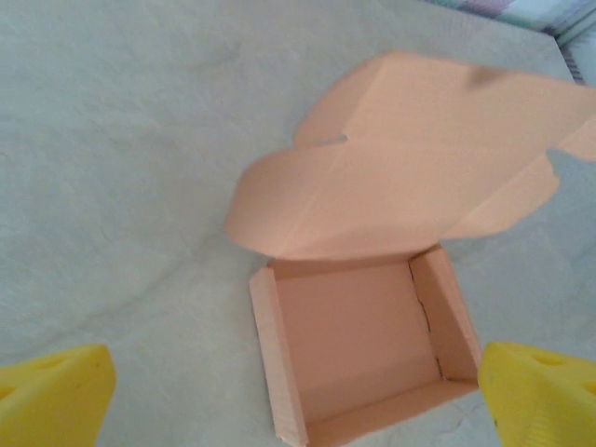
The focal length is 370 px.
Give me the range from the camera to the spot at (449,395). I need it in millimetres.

260 millimetres

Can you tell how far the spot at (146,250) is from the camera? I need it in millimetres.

237 millimetres

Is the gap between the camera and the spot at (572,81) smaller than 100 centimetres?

Yes

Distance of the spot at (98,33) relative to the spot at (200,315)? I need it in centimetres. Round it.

22 centimetres

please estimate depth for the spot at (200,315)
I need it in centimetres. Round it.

24 centimetres

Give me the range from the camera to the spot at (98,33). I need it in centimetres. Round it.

27 centimetres

